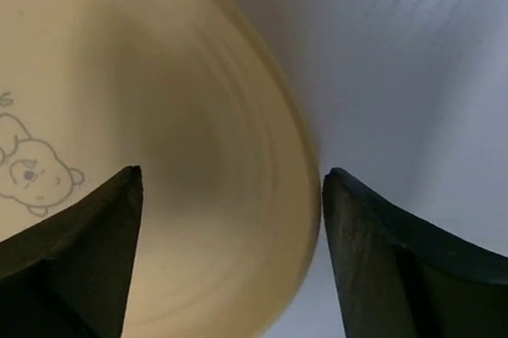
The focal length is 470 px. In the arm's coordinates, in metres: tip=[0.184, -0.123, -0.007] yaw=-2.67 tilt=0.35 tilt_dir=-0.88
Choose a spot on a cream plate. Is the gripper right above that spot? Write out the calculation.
Cream plate: at (36, 49)
Going straight down, the gripper lands at: (234, 162)
Error right in the image ~ -0.059 m
Error up in the image ~ 0.039 m
Image right, in the arm's axes = (cos(yaw), sin(yaw)) = (cos(-2.67), sin(-2.67)) = (-0.891, -0.454)
Image up, in the arm's axes = (-sin(yaw), cos(yaw)) = (0.454, -0.891)
Move = error right * image right + error up * image up = -0.059 * (-0.891, -0.454) + 0.039 * (0.454, -0.891) = (0.070, -0.008) m
New position = tip + move = (0.184, -0.123) + (0.070, -0.008) = (0.254, -0.131) m
Distance to move = sqrt(0.070**2 + (-0.008)**2) = 0.070 m
Lined up (within 0.02 m)? 0.070 >= 0.02, so no
